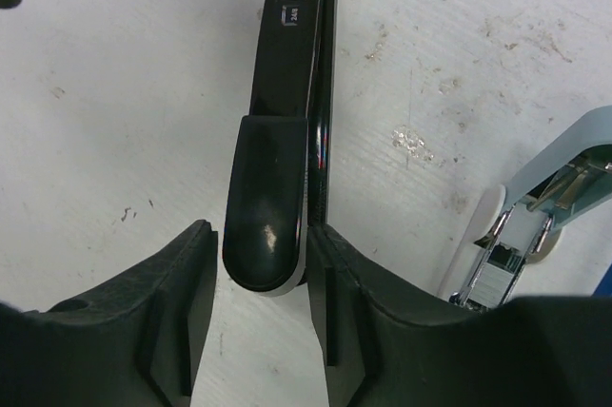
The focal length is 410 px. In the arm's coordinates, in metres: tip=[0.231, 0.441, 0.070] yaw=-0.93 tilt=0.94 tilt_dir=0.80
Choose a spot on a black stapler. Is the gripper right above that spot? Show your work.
Black stapler: at (279, 179)
Going straight down, the gripper lands at: (260, 228)
Gap right in the picture ≈ 0.007 m
Gap up in the picture ≈ 0.018 m
Picture right, in the arm's axes = (cos(yaw), sin(yaw)) = (cos(-0.93), sin(-0.93)) = (0.598, -0.802)
Picture up, in the arm's axes = (-sin(yaw), cos(yaw)) = (0.802, 0.598)
Move = gap right * picture right + gap up * picture up = 0.007 * (0.598, -0.802) + 0.018 * (0.802, 0.598) = (0.019, 0.005) m
New position = tip + move = (0.231, 0.441) + (0.019, 0.005) = (0.250, 0.446) m
Distance to move = sqrt(0.019^2 + 0.005^2) = 0.01965 m
Lined up (within 0.02 m)? 0.01965 < 0.02, so yes
